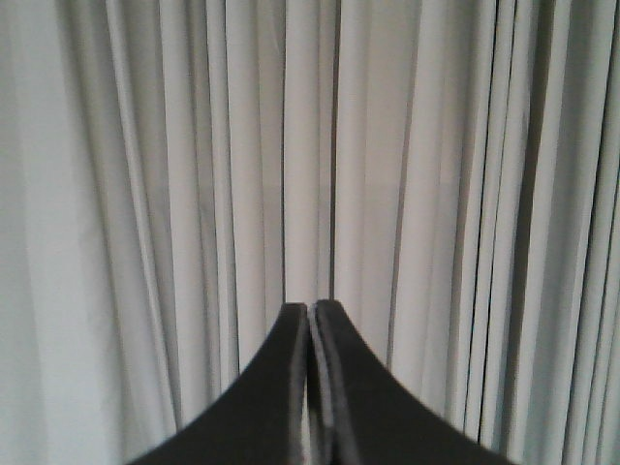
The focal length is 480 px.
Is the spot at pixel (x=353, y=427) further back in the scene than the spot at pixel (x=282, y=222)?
No
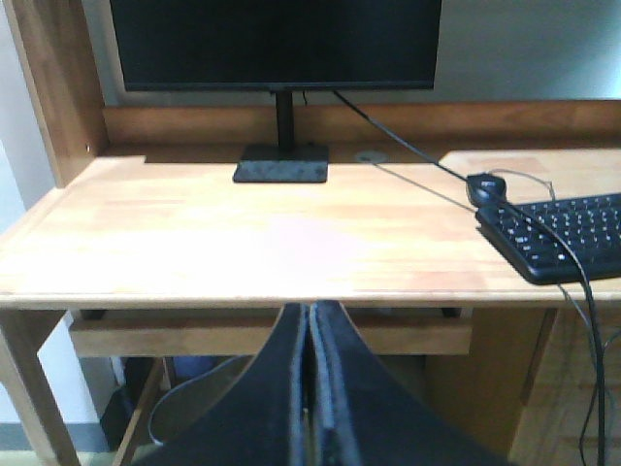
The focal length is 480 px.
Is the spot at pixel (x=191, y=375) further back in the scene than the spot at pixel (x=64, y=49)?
Yes
